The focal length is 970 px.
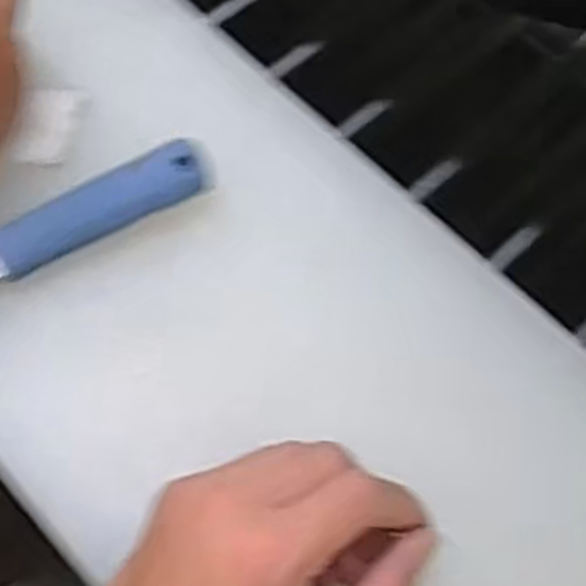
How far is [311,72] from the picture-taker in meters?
0.939

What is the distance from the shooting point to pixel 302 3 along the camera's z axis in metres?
0.912

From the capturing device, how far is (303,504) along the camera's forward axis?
1.225 feet

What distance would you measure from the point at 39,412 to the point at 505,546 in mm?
236

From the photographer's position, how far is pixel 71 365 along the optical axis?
1.581 ft

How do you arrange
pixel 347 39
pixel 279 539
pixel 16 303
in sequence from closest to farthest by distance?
pixel 279 539 < pixel 16 303 < pixel 347 39

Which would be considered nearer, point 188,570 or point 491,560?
point 188,570

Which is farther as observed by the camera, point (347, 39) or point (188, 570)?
point (347, 39)

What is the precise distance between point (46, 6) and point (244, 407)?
270mm

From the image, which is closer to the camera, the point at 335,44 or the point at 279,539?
the point at 279,539

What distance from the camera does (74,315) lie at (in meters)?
0.492

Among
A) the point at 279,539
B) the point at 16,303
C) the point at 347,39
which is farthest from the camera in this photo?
the point at 347,39

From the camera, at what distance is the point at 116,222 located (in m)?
0.500

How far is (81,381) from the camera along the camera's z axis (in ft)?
1.576

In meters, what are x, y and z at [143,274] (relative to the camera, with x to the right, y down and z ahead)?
(-0.078, -0.010, 0.510)

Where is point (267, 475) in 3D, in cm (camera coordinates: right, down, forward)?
(-1.0, 7.1, 39.2)

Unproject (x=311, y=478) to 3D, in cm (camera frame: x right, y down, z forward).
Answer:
(0.7, 7.2, 38.8)

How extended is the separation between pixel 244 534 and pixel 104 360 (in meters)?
0.157

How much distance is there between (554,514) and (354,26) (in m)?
0.571

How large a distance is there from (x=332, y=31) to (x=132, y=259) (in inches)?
19.29

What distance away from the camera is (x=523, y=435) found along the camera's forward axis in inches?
19.42

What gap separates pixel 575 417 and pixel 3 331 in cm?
28.2

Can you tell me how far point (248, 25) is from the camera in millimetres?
924
